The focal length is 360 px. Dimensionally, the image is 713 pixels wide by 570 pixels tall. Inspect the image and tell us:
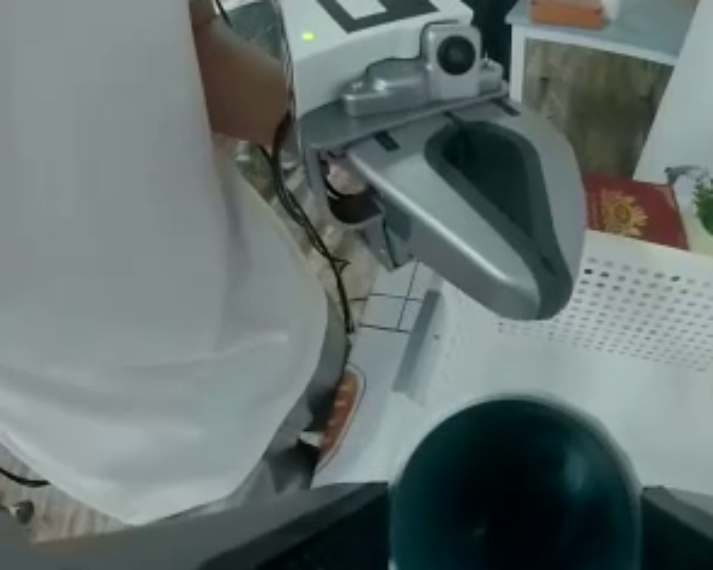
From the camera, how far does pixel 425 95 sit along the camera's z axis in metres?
0.16

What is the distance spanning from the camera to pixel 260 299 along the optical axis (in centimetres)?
33.4

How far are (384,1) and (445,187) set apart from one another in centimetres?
10.4

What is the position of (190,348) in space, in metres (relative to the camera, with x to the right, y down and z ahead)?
(-0.123, 0.044, 0.280)

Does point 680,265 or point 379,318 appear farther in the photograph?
point 379,318

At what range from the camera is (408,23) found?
0.15 meters

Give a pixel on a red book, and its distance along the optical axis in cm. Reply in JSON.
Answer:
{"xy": [631, 209], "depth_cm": 40.5}

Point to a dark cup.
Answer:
(517,520)

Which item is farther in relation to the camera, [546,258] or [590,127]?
[590,127]

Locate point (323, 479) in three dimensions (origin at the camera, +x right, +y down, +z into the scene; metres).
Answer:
(-0.052, 0.228, 0.424)

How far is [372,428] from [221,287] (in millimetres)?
251

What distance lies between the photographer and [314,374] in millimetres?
426

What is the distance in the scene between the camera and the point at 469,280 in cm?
12.7

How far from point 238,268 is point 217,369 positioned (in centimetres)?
8.1

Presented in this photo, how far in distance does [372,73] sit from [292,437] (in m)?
0.40

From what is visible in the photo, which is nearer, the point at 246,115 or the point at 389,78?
the point at 389,78

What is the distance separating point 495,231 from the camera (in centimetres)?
12.1

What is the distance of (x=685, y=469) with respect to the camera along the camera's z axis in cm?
26.7

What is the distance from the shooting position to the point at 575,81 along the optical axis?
185.2cm
